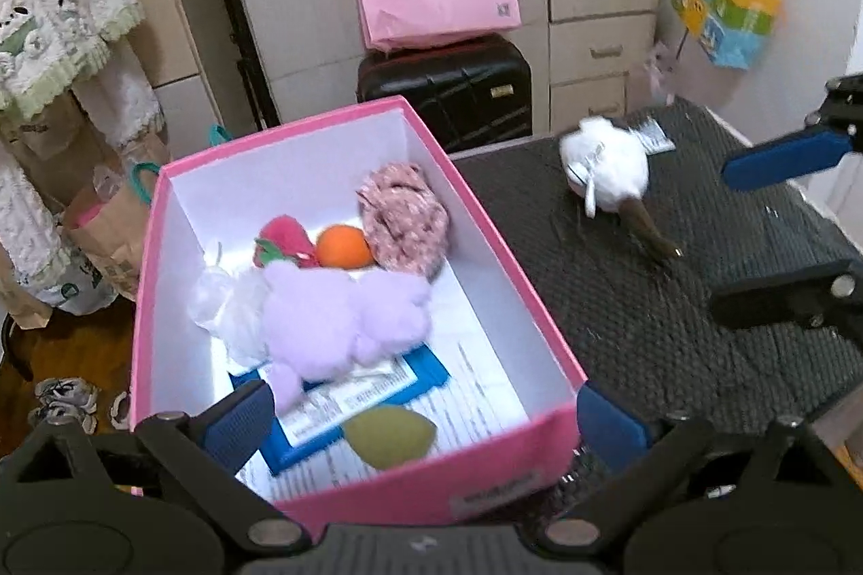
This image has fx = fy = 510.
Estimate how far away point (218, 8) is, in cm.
113.5
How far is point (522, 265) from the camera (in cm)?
40.0
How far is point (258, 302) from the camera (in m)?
0.348
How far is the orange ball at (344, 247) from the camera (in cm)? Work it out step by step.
Physical span ≈ 4.1 cm
Endpoints: (315, 247), (369, 247)
Span in pixels = 369 - 315 = 54 px
Depth = focal length * physical span / span in pixels = 510 * 4.1 / 54 = 38.7 cm
